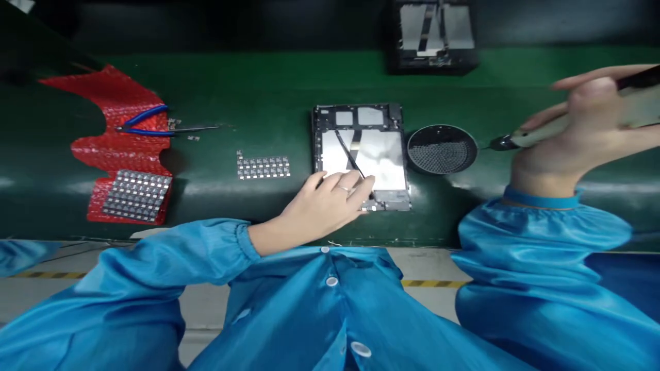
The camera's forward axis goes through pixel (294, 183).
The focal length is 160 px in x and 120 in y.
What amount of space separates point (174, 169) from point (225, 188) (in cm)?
11.4

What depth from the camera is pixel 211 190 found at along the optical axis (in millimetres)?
301

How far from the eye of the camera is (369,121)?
0.912ft

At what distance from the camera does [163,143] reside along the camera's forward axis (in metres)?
0.306

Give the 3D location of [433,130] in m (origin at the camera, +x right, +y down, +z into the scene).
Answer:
(0.243, -0.122, 0.282)

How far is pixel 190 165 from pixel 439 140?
0.459m

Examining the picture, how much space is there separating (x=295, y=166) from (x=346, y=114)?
0.148m

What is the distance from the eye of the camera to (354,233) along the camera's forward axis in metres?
0.282

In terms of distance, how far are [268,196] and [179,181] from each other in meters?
0.179

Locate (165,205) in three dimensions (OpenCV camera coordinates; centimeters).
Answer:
(-24.1, 5.5, 29.8)

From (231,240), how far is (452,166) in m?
0.388

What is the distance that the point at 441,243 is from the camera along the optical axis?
0.280m

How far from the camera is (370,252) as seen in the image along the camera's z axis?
423 millimetres

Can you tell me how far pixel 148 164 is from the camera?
0.274 meters

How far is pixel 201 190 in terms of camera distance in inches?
11.93

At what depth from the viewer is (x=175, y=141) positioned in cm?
31.6

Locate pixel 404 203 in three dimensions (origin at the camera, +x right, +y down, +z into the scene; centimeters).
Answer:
(17.3, 4.2, 25.5)

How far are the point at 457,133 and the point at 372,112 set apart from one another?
15.7 centimetres
